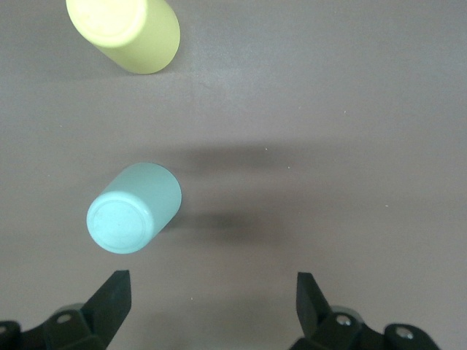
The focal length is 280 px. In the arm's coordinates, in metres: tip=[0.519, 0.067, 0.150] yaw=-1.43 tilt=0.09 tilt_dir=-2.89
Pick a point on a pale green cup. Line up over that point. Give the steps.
Pale green cup: pixel (133, 208)
Spot straight below the gripper: (222, 202)
Gap right in the picture ~ -0.070 m
Gap up in the picture ~ 0.021 m (as if seen from straight overhead; perspective puts the point's pixel below the landing spot)
Picture right, in the arm's axes = (cos(yaw), sin(yaw)) = (cos(-1.43), sin(-1.43)) = (0.140, -0.990)
Picture up, in the arm's axes = (-sin(yaw), cos(yaw)) = (0.990, 0.140)
Move = gap right * picture right + gap up * picture up = -0.070 * (0.140, -0.990) + 0.021 * (0.990, 0.140) = (0.011, 0.072) m
New position = tip + move = (0.519, 0.067) + (0.011, 0.072) = (0.530, 0.139) m
Distance to move = sqrt(0.011**2 + 0.072**2) = 0.073 m
Already lined up (within 0.02 m)? 0.073 >= 0.02, so no
